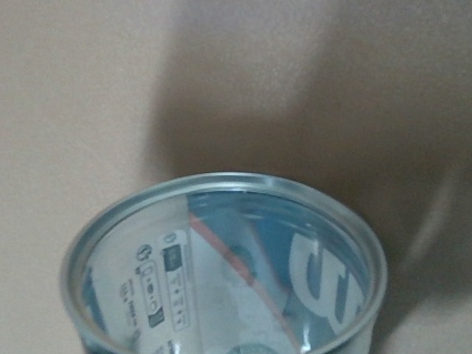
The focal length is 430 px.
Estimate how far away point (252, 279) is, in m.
0.15
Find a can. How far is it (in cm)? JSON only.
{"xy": [223, 293], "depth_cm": 14.9}
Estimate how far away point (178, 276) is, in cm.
14.2
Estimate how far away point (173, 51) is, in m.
0.12
